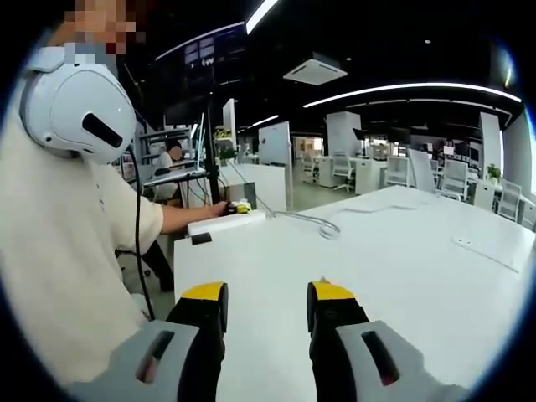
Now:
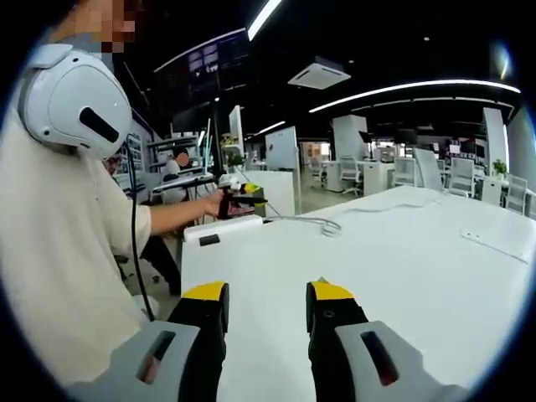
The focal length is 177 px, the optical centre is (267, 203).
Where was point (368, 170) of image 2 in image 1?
[361, 167]
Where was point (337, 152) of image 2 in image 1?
[330, 147]
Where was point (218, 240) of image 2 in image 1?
[210, 239]
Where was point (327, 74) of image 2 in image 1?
[323, 71]
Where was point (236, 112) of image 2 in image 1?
[230, 105]
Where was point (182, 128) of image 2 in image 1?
[175, 121]
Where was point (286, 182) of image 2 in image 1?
[278, 177]
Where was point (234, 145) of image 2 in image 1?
[226, 138]
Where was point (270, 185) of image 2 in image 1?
[262, 180]
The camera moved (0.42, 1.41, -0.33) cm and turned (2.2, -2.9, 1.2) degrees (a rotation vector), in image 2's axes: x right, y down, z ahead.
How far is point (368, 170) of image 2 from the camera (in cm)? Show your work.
Same point in image 1: (361, 167)
Lens distortion: too large to triangulate
Estimated depth ≈ 305.7 cm
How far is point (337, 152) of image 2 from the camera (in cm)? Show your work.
Same point in image 1: (330, 147)
Lens distortion: too large to triangulate
Estimated depth ≈ 556.1 cm
